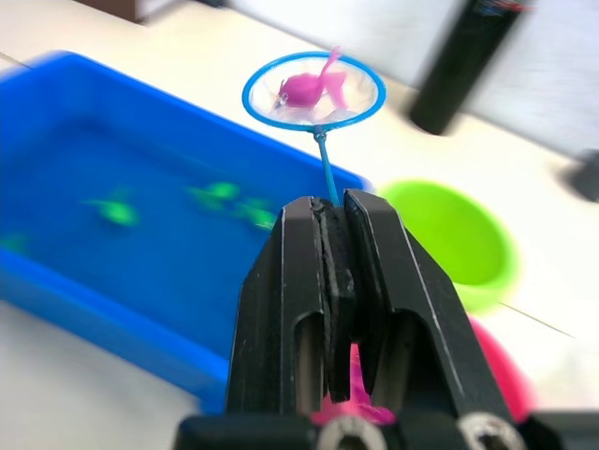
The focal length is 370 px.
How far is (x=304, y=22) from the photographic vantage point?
631 millimetres

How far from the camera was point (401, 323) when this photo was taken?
60mm

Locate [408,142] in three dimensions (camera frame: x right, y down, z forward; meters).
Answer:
(0.153, -0.113, 0.519)

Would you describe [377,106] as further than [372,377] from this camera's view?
Yes

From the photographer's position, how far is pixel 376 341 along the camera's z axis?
0.063 meters

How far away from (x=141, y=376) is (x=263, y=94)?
0.172m

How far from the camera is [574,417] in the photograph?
5.5 cm

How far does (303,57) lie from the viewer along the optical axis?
0.671 ft

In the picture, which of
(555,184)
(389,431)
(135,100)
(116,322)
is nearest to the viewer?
(389,431)

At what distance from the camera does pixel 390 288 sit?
6.1cm

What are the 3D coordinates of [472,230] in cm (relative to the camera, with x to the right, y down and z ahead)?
(15.1, 0.7, 32.2)

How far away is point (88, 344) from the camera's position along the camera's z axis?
0.697 ft

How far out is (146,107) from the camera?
309 mm

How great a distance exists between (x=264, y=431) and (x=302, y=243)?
31 millimetres

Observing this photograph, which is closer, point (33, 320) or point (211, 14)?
point (33, 320)

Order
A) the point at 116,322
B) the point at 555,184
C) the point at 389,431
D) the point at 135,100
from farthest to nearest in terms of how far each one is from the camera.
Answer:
the point at 555,184
the point at 135,100
the point at 116,322
the point at 389,431

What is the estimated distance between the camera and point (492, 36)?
0.443 m

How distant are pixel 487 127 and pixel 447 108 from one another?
0.523ft

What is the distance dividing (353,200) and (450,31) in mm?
492

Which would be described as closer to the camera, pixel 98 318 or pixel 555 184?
pixel 98 318

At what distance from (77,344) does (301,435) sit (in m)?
0.210

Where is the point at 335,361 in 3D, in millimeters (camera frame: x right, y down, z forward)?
(6, 25, 66)
